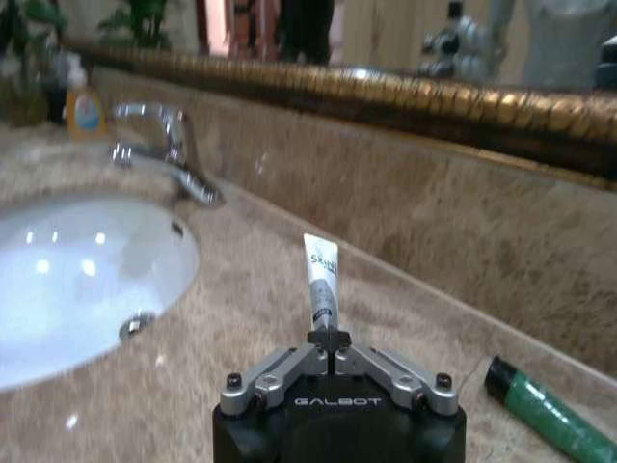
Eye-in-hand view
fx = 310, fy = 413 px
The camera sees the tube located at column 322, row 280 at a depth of 254 millimetres.
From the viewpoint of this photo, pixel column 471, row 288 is 333 millimetres away.
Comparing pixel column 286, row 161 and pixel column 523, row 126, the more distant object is pixel column 286, row 161.
